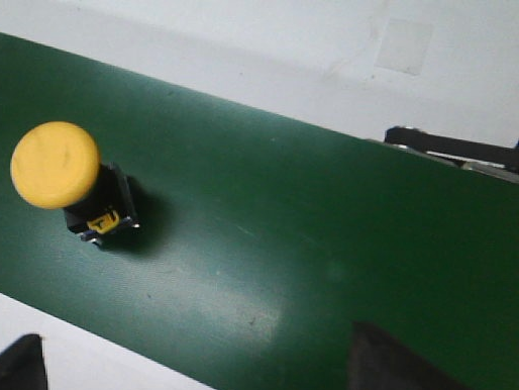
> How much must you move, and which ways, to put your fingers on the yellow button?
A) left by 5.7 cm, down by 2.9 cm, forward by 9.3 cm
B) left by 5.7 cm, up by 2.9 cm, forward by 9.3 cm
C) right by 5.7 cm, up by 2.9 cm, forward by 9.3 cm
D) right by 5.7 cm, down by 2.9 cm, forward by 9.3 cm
B
